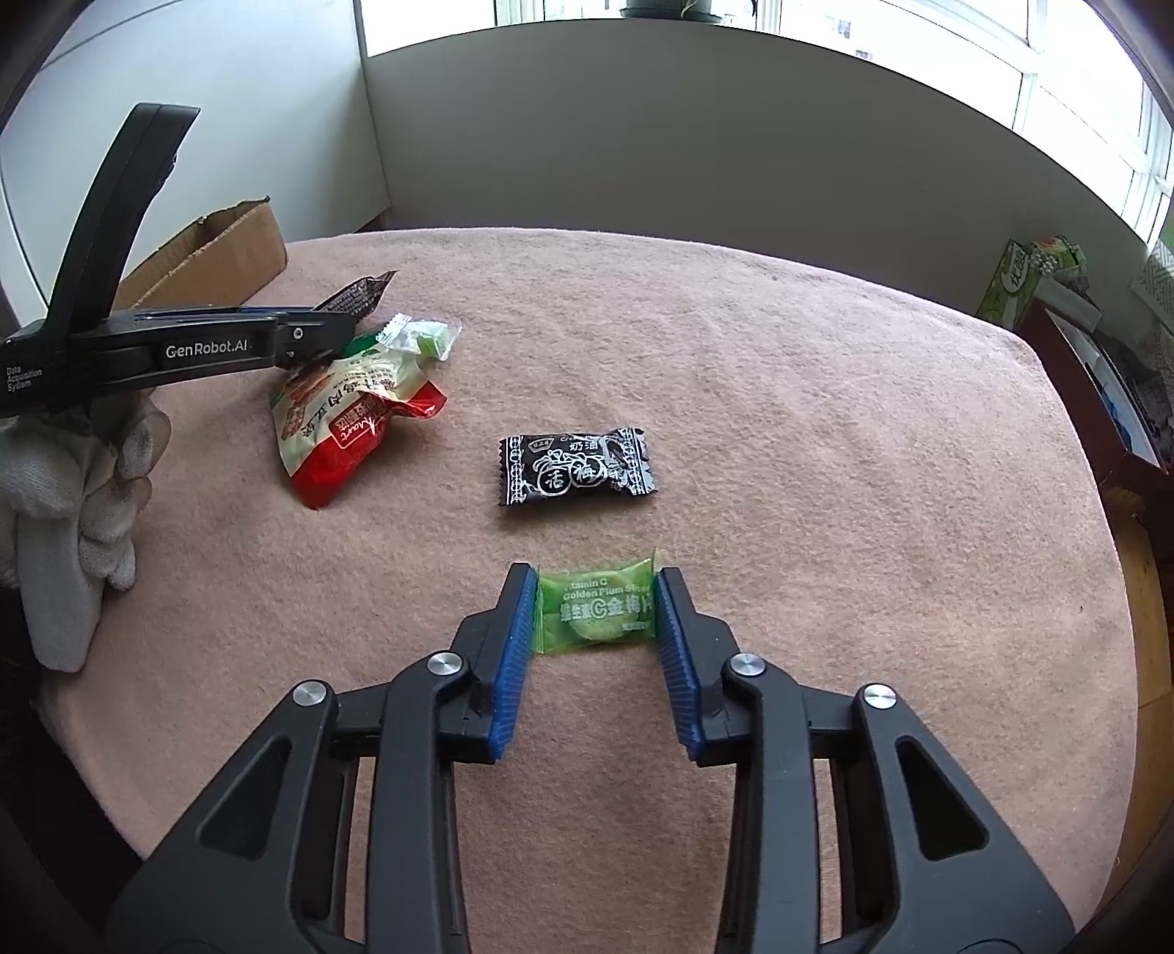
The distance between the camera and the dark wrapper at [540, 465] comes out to 6 inches.
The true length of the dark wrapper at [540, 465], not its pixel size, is 2 inches.
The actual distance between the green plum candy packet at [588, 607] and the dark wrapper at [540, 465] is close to 2 inches.
